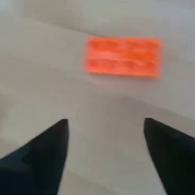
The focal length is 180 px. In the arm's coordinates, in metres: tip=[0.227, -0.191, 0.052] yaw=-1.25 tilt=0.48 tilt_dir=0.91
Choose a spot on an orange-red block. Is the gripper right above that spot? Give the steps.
Orange-red block: pixel (123, 57)
Going straight down, the gripper lands at: (120, 117)
Error right in the image ≈ 0.005 m
Error up in the image ≈ 0.054 m
Image right, in the arm's axes = (cos(yaw), sin(yaw)) = (cos(-1.25), sin(-1.25)) = (0.315, -0.949)
Image up, in the arm's axes = (-sin(yaw), cos(yaw)) = (0.949, 0.315)
Move = error right × image right + error up × image up = 0.005 × (0.315, -0.949) + 0.054 × (0.949, 0.315) = (0.053, 0.012) m
New position = tip + move = (0.227, -0.191) + (0.053, 0.012) = (0.280, -0.179) m
Distance to move = √(0.053² + 0.012²) = 0.054 m
Lined up (within 0.02 m)? 0.054 ≥ 0.02, so no
